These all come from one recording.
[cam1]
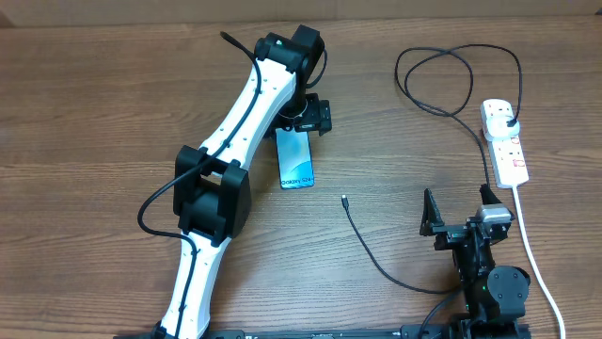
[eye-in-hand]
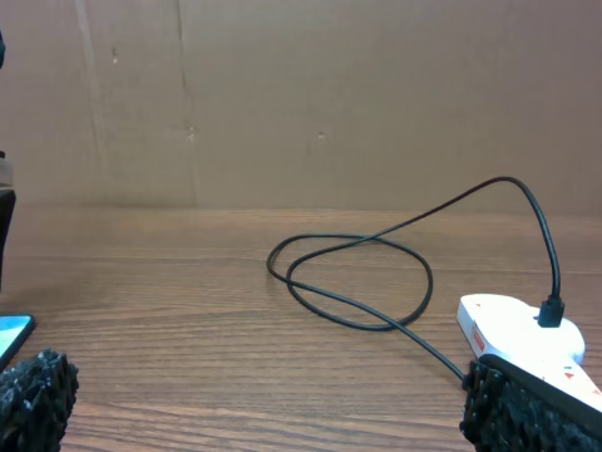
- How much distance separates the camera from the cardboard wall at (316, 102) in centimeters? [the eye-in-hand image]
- Approximately 57.1 cm.
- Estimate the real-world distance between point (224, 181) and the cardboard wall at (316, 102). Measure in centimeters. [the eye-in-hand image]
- Approximately 18.2 cm.
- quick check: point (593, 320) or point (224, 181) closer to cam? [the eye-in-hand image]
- Point (593, 320).
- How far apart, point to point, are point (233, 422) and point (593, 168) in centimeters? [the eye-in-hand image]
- Approximately 60.4 cm.
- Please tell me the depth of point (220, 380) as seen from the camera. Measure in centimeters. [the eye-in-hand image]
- Approximately 32.3 cm.
